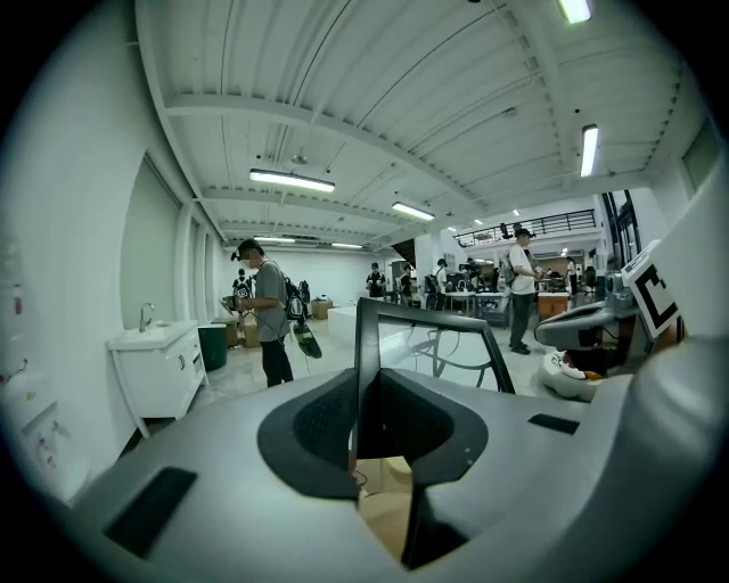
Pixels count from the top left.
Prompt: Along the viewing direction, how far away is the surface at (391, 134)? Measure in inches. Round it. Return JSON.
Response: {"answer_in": 67}

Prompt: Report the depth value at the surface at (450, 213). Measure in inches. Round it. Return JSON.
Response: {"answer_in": 143}

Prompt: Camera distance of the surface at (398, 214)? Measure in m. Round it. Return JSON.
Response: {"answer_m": 4.36}

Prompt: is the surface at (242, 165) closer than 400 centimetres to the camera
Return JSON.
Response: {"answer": true}

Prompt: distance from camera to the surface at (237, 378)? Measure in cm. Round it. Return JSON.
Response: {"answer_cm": 184}

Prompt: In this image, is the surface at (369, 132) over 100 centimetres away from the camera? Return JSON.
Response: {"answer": true}

